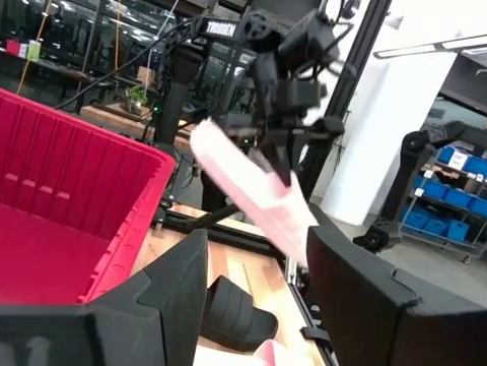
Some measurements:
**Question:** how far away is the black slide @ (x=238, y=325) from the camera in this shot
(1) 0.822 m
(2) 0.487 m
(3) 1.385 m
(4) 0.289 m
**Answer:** (2) 0.487 m

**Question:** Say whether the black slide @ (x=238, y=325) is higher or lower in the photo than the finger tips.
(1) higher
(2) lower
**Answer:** (2) lower

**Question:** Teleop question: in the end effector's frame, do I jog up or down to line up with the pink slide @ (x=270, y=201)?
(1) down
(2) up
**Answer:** (1) down

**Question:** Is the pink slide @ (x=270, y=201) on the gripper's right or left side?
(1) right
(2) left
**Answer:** (1) right

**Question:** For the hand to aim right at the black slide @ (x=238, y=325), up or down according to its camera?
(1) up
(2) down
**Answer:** (2) down

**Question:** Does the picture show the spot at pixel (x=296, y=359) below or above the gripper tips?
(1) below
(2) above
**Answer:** (1) below

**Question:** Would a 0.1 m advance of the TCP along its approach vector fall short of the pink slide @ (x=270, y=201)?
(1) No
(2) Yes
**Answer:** (2) Yes

